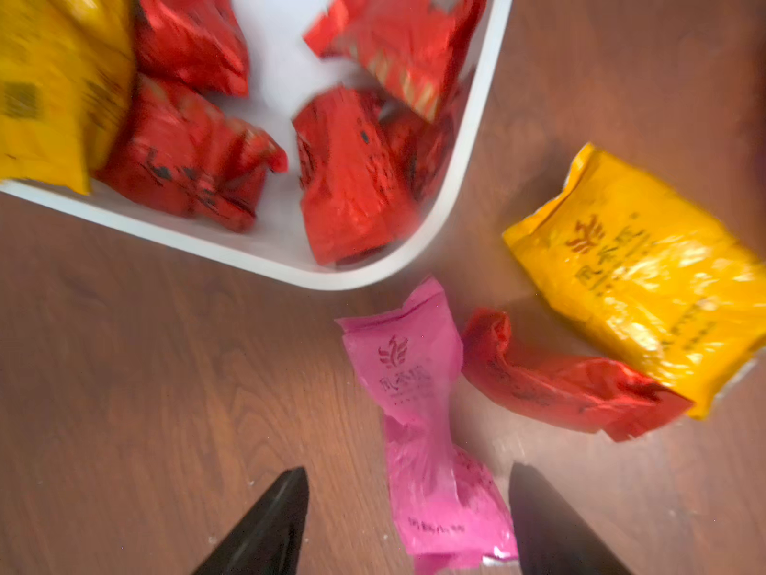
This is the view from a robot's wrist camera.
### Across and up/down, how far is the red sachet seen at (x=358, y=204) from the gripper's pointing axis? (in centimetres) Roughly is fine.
left: 2 cm, then up: 6 cm

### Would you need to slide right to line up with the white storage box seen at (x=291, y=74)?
no

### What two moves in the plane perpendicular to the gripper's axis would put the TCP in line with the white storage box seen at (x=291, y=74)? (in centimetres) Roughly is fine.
left: 7 cm, then up: 11 cm

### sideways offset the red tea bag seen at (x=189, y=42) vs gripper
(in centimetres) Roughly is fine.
left: 11 cm

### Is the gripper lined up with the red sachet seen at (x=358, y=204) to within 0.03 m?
no

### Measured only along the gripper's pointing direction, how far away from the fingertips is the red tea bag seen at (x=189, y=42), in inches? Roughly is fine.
~5 in

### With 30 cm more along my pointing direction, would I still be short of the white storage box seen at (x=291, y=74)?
no

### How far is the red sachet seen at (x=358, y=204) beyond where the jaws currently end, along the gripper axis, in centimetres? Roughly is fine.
~8 cm

